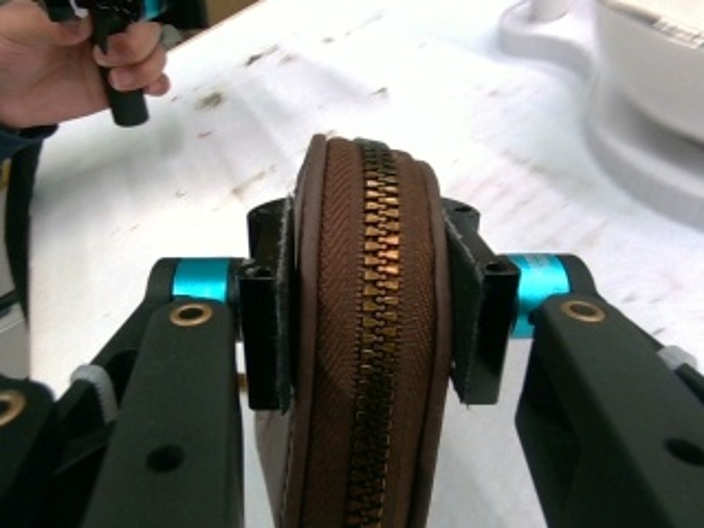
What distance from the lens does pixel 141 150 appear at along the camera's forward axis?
368 millimetres

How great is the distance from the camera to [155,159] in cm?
35.1

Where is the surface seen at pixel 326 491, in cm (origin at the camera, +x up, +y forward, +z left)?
(-4.3, 9.0, 0.5)

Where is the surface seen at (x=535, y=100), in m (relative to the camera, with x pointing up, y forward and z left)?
(0.088, 0.264, -0.098)

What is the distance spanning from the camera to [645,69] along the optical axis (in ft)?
0.54

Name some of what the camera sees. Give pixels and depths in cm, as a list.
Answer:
- pouch (366, 364): 8.6 cm

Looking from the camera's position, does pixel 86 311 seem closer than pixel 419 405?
No

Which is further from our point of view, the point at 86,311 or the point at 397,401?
the point at 86,311

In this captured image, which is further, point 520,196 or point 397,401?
point 520,196

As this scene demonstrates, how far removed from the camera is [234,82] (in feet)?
1.32

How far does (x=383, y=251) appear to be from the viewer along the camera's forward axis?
0.09 metres

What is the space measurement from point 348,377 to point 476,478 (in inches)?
3.28

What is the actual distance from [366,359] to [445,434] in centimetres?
8.5

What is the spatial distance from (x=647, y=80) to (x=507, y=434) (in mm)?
126

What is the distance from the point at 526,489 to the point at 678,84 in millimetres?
133

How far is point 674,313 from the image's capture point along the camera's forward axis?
164mm

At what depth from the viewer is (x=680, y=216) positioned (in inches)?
7.29

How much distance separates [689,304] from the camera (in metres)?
0.17
